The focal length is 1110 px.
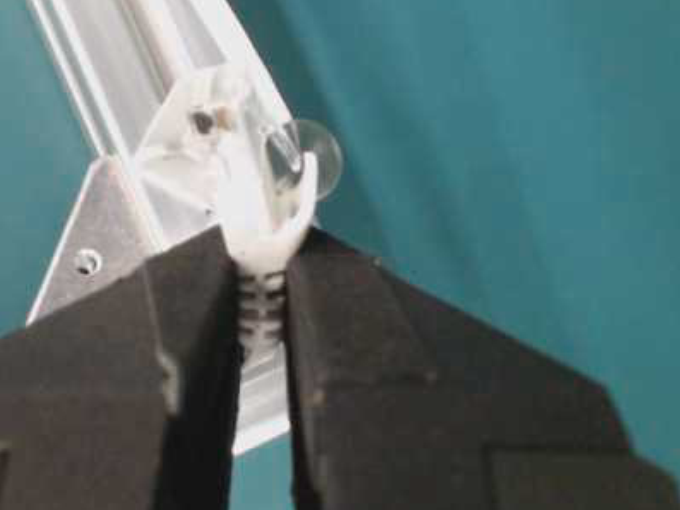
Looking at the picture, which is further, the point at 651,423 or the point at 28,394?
the point at 651,423

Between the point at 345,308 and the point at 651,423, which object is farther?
the point at 651,423

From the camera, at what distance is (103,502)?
71 mm

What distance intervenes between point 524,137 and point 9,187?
0.118 m

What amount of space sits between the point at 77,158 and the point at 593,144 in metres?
0.120

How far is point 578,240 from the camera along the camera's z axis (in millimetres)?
263

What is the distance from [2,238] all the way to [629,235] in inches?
5.64

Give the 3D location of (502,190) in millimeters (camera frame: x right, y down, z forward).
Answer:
(37, -15, 260)

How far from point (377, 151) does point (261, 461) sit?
0.074 m

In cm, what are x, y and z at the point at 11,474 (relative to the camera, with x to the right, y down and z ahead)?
(-2.2, 1.5, 7.3)

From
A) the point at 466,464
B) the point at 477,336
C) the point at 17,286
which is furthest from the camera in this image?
the point at 17,286

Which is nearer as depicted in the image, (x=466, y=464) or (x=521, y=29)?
(x=466, y=464)

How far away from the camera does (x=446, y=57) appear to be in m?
0.259

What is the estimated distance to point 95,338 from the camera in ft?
0.311

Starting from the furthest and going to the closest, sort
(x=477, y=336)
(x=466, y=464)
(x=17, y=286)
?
1. (x=17, y=286)
2. (x=477, y=336)
3. (x=466, y=464)

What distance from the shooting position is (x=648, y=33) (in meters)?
0.273

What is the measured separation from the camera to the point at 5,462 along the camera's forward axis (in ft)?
0.243

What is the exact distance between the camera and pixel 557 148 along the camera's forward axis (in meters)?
0.264

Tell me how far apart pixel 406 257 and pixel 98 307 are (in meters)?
0.156

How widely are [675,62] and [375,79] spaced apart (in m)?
0.075

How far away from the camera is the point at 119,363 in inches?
3.50

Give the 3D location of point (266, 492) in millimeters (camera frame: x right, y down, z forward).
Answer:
(-16, 50, 236)

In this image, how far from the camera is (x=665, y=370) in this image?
266mm
